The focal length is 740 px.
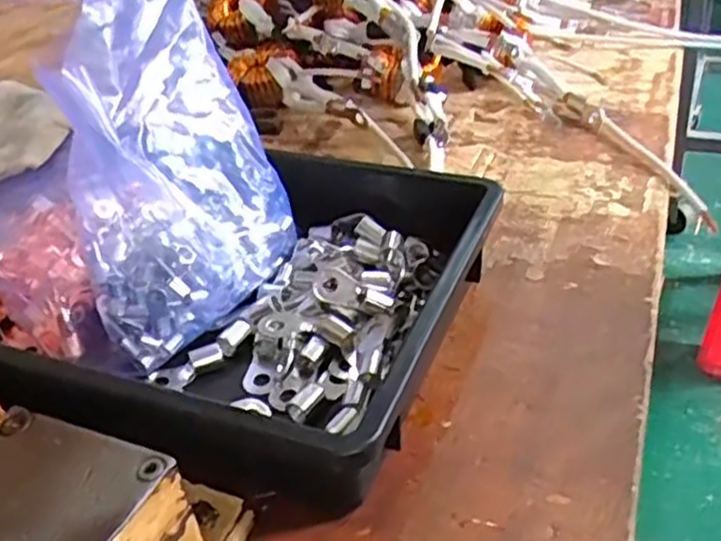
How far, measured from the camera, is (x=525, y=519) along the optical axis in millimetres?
354

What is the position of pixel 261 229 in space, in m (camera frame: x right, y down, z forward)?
(-0.066, -0.028, 0.501)

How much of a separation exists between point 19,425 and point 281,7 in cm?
58.4

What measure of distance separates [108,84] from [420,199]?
21.8cm

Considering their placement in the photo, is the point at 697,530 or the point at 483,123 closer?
the point at 483,123

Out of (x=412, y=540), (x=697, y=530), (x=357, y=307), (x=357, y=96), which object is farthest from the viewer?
(x=697, y=530)

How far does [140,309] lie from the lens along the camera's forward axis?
1.448ft

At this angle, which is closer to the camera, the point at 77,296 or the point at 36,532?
the point at 36,532

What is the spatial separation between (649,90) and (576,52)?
0.119 metres

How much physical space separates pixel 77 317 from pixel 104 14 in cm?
18.0

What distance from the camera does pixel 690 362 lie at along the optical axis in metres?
1.411

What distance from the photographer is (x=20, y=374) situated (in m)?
0.380

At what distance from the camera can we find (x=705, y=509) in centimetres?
113.9

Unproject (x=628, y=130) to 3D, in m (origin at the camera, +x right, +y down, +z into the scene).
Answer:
(0.245, -0.128, 0.664)

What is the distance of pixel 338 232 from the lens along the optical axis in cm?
54.0

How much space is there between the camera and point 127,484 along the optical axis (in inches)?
11.26

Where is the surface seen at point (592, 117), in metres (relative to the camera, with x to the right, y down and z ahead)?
(0.218, -0.144, 0.685)

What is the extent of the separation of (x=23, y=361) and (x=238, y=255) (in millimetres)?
147

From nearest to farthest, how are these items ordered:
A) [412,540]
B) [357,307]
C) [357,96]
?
[412,540] → [357,307] → [357,96]

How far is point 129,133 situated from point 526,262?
0.910ft

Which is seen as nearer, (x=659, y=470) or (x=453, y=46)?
(x=453, y=46)

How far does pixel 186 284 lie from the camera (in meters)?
0.448

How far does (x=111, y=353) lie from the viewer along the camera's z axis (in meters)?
0.458
